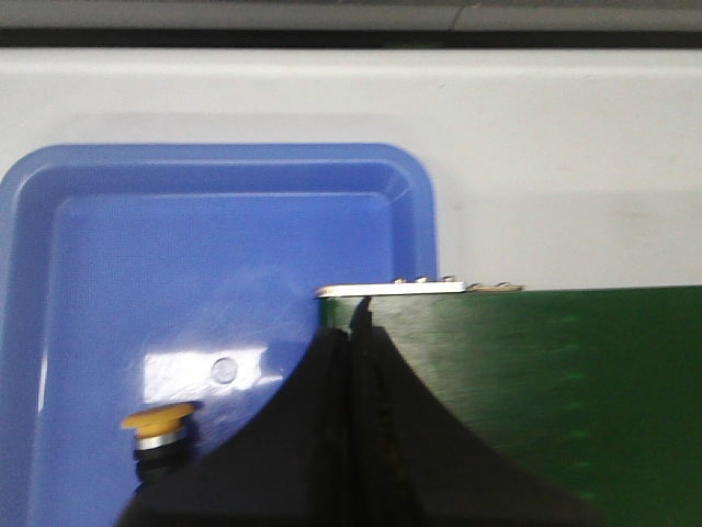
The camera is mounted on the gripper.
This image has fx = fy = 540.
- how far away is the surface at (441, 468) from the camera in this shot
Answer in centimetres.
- Looks like 6.5 centimetres.
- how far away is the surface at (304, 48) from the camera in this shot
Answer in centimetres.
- Looks like 39.0 centimetres.
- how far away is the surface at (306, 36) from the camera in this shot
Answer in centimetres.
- Looks like 38.6 centimetres.
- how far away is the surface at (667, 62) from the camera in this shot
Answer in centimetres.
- Looks like 41.0 centimetres.
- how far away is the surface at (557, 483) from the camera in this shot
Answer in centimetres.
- Looks like 27.4 centimetres.
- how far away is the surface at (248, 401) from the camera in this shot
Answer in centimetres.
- Looks like 33.0 centimetres.
